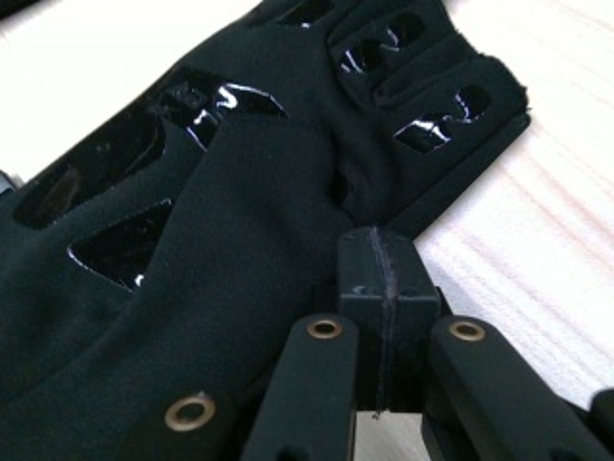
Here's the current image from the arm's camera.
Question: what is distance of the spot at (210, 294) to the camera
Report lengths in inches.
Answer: 3.7 in

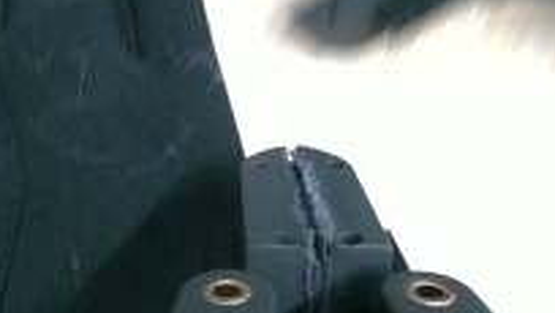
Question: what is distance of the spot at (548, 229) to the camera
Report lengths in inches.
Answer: 7.3 in

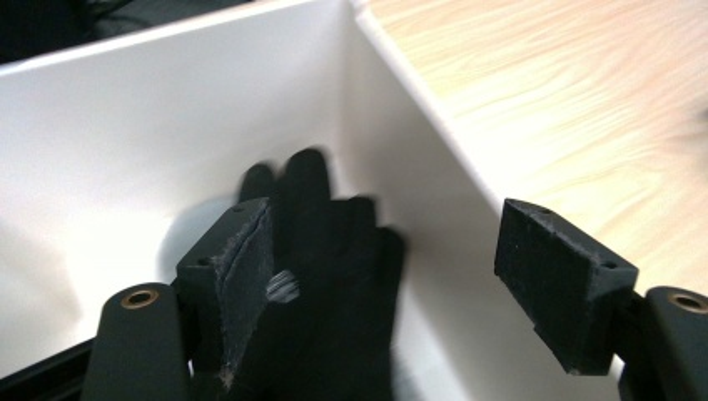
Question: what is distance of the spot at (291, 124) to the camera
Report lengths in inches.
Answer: 10.0 in

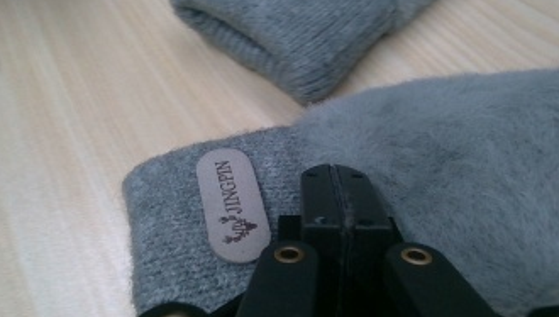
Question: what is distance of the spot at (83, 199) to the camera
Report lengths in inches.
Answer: 5.9 in

